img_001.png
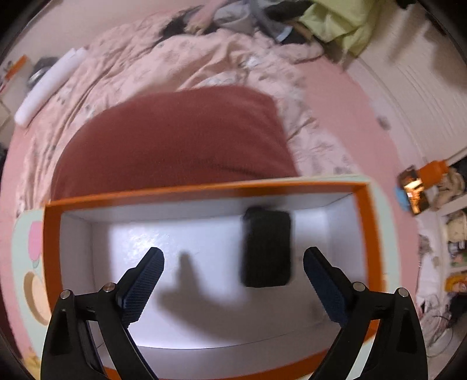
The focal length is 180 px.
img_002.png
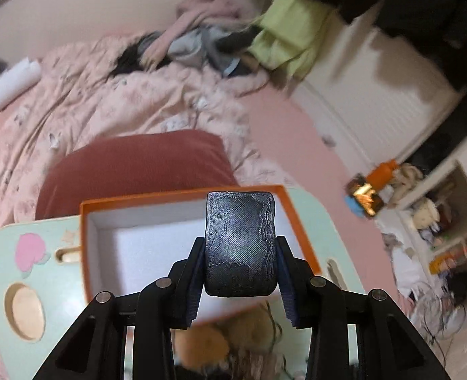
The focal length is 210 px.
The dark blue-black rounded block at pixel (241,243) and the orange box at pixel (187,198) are 14.1cm apart.
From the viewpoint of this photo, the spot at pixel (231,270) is 10.2cm away.
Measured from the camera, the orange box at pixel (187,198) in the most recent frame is 23.6cm away.
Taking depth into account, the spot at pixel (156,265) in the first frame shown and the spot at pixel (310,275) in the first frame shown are 9.3cm apart.
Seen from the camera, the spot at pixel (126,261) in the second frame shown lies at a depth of 21.1cm.
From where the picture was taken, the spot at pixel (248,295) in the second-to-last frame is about 14.9cm away.
